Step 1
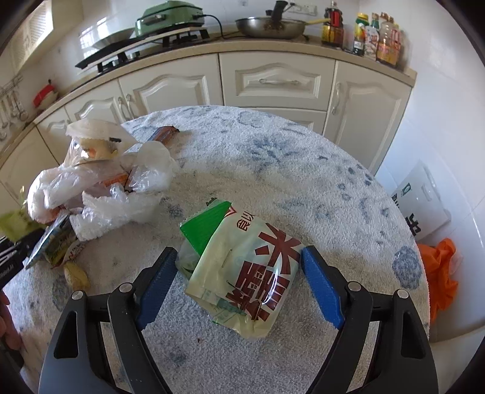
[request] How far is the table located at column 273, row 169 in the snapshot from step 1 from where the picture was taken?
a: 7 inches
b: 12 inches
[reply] a
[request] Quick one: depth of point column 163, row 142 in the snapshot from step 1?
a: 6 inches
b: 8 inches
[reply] b
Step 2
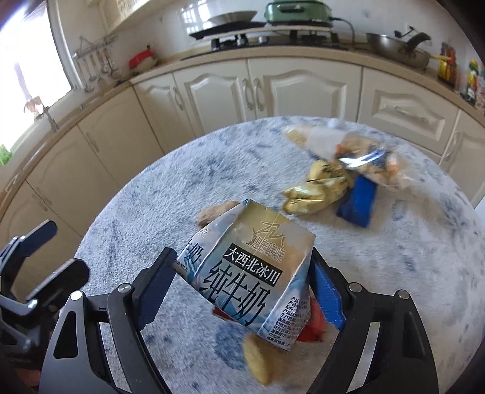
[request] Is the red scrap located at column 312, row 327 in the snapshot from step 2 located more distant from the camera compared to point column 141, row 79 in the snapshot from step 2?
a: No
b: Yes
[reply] a
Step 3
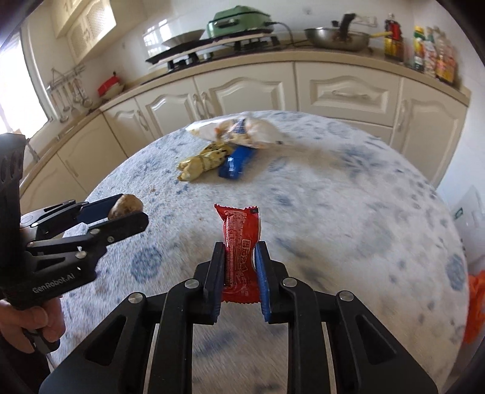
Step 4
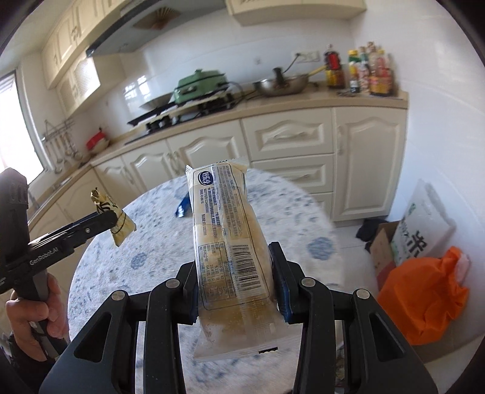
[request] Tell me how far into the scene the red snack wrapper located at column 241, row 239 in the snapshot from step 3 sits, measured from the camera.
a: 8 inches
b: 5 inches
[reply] b
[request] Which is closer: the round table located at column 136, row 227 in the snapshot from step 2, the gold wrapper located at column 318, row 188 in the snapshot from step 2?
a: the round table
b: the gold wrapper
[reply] b
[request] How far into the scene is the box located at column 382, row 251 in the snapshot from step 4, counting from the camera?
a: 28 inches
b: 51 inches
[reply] a
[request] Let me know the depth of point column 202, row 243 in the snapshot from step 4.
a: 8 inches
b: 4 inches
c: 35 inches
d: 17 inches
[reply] b
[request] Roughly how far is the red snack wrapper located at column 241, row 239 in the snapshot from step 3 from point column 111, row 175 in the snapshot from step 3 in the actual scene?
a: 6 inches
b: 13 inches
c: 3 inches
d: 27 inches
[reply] b
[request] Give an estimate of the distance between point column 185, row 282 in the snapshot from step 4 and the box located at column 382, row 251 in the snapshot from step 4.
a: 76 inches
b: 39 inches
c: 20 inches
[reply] b
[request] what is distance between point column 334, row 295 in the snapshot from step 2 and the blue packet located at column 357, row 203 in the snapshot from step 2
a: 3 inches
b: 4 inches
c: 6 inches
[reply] b
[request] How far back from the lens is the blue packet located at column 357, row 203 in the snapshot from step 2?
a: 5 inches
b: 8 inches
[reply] a
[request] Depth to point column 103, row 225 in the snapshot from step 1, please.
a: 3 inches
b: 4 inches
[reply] b
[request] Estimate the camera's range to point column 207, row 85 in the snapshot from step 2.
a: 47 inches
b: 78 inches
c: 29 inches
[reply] c
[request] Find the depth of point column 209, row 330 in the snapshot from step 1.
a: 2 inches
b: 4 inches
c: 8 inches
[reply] b
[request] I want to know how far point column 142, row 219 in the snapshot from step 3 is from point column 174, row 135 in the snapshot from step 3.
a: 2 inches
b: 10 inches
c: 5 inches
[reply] b
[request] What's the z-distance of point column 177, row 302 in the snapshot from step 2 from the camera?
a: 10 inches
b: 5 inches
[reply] b
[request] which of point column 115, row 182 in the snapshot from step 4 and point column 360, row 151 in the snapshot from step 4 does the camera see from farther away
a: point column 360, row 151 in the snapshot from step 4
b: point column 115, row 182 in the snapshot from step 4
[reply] b
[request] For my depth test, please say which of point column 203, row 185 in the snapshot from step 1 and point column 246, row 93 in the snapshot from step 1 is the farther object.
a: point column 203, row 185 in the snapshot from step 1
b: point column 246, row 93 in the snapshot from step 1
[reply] b
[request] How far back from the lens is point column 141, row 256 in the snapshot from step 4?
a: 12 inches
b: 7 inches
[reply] a
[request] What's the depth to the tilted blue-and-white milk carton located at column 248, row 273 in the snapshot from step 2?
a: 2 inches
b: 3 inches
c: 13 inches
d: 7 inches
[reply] b
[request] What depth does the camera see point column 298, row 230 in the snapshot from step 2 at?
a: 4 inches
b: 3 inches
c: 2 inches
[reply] a
